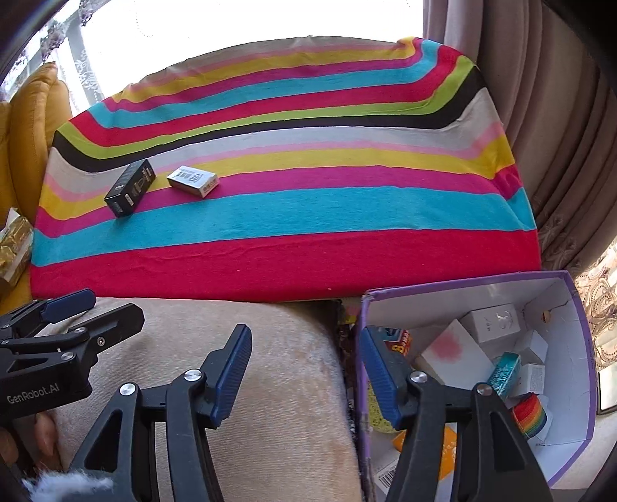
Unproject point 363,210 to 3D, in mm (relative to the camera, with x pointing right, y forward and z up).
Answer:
(59, 226, 57)

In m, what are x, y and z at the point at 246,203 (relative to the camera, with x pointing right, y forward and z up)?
(-0.061, 0.242, 0.068)

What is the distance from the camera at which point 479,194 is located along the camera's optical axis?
23.8 centimetres

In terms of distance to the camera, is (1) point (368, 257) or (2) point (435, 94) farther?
(2) point (435, 94)

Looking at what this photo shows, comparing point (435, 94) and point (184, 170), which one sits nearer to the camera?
point (184, 170)

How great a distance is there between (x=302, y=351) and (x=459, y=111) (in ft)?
1.43

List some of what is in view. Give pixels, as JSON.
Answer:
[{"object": "teal carton", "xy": [505, 371]}, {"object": "purple box", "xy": [579, 348]}]

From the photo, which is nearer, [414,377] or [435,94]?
[414,377]

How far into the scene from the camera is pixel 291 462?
0.09 metres

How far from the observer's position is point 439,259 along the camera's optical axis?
0.623 feet

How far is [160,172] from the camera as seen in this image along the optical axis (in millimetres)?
307

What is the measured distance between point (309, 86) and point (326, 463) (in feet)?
1.92

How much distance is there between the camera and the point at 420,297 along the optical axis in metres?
0.19

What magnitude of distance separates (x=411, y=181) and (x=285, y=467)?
11.51 inches

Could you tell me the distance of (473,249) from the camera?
19.4 cm

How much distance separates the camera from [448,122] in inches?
12.01

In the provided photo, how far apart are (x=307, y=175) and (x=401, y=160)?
13.1cm

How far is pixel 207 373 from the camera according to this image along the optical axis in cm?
7.8
